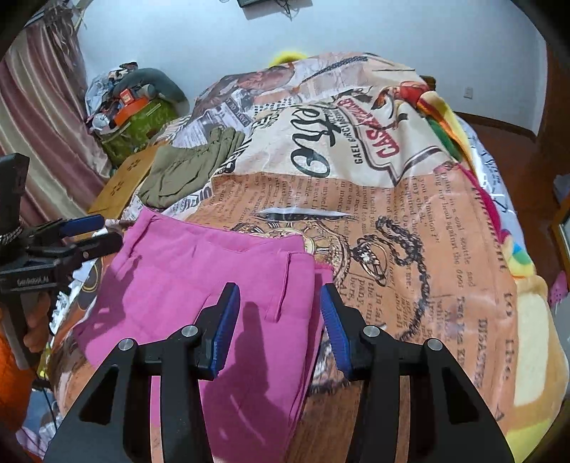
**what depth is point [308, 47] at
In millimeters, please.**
980 millimeters

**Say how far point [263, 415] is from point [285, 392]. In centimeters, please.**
1.8 centimeters

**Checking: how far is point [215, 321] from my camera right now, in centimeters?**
7.9 centimeters

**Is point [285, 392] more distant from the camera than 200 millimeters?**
no

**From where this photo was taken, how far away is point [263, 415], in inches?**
3.4 inches

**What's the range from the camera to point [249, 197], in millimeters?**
306 millimeters

